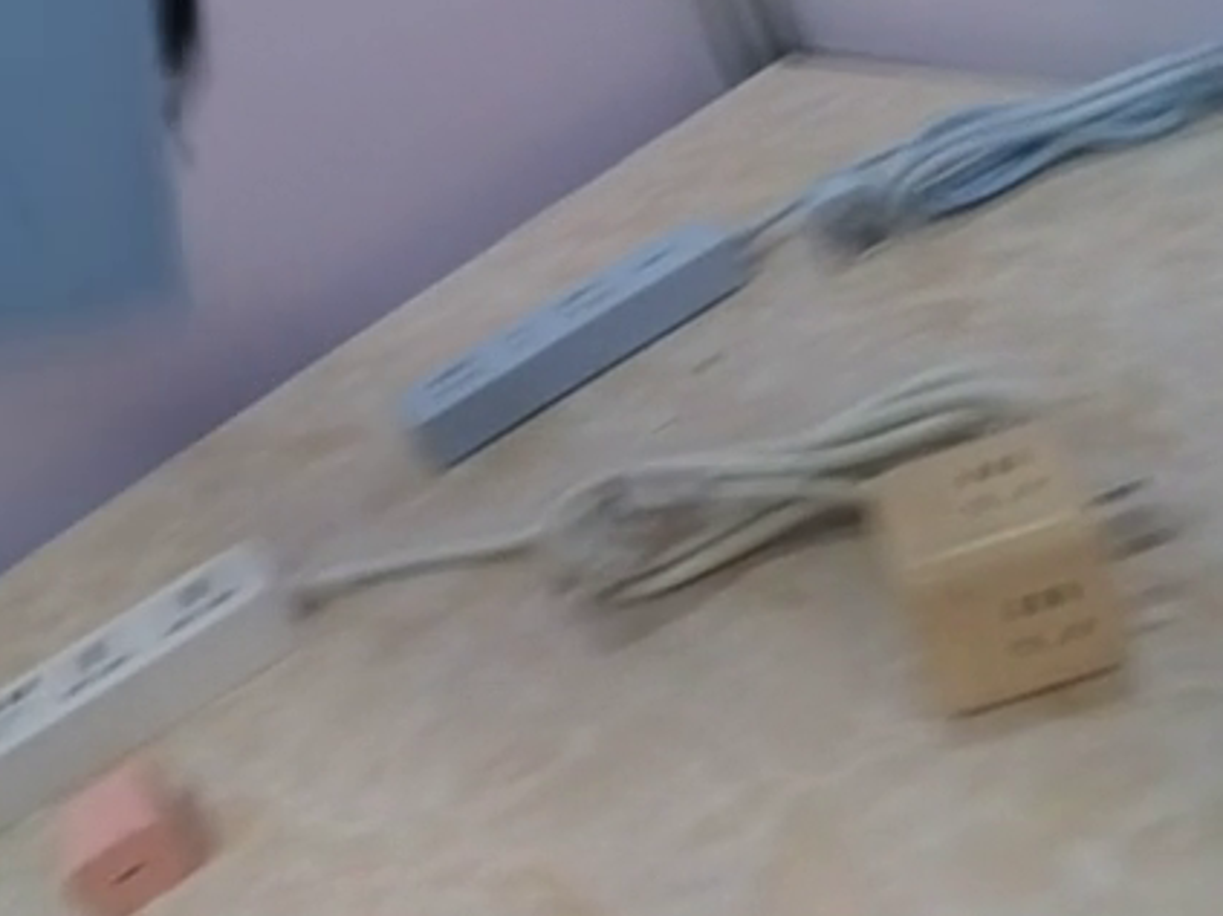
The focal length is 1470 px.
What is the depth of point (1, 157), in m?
0.126
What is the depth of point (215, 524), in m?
0.708
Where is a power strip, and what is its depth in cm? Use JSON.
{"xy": [200, 637], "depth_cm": 57.0}
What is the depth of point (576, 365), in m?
0.661
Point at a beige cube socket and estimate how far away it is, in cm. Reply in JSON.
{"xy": [998, 553], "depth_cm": 37.8}
